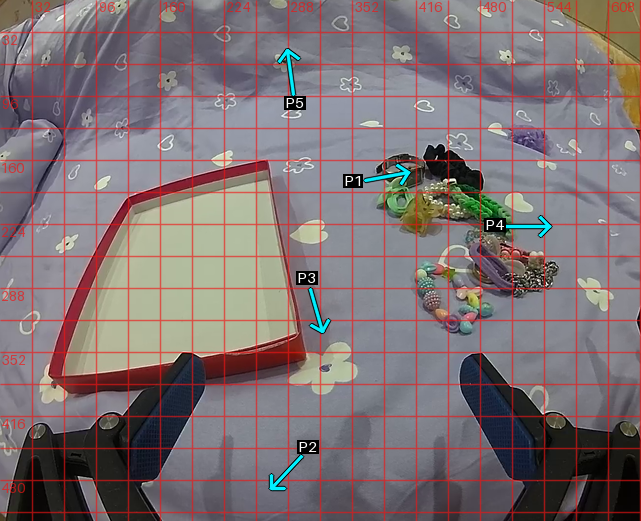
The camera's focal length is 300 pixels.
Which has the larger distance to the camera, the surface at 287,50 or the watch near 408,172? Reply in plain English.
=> The surface at 287,50.
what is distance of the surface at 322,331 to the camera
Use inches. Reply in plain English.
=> Approximately 8.2 in.
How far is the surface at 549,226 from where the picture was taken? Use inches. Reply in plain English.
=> I'd estimate 10.4 in.
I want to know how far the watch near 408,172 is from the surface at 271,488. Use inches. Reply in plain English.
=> ~13.0 in
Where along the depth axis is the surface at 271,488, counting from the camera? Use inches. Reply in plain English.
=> Approximately 4.8 in.
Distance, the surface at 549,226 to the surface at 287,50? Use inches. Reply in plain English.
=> About 21.9 in.
